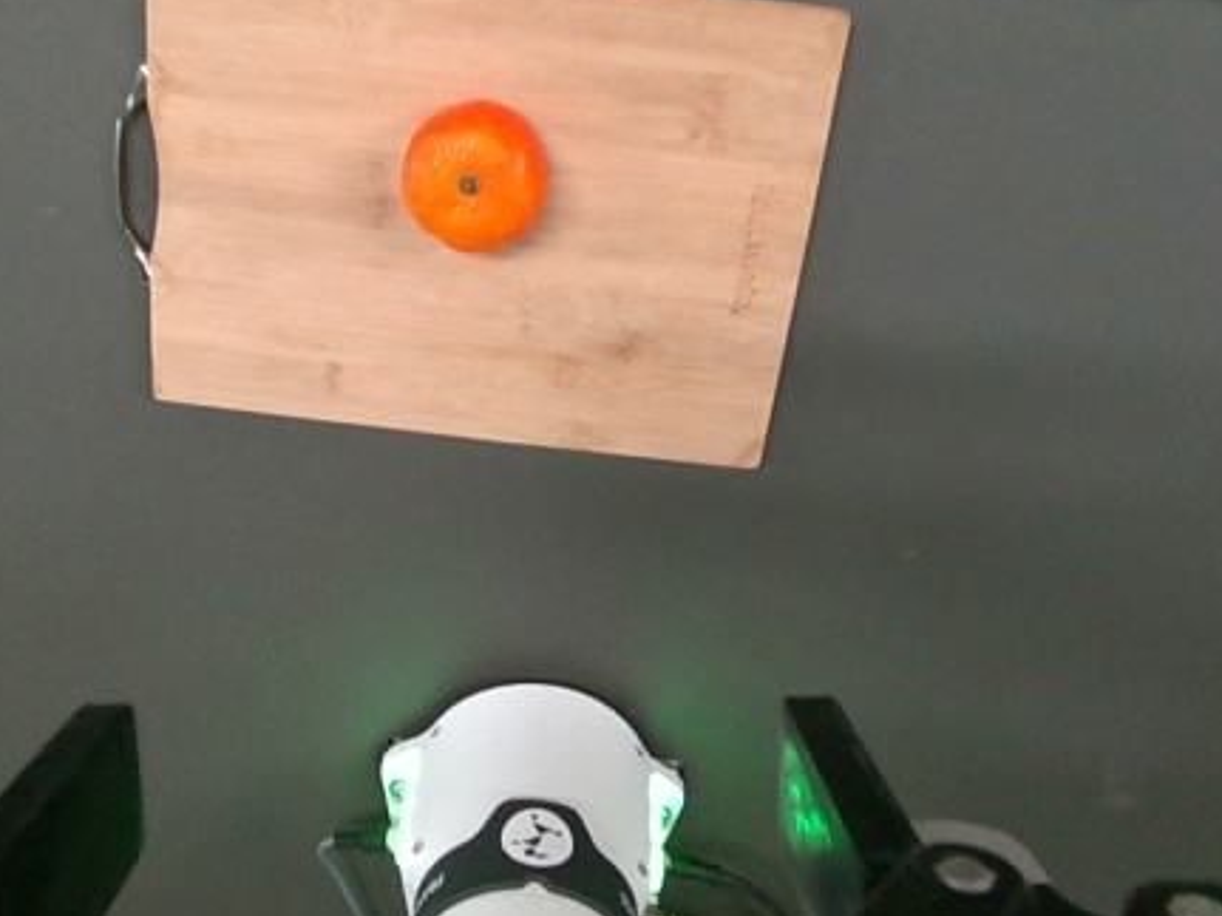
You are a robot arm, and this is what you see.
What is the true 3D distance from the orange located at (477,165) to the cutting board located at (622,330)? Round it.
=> 13cm
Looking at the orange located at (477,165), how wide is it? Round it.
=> 7cm
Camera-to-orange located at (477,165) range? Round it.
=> 49cm
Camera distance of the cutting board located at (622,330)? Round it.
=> 57cm
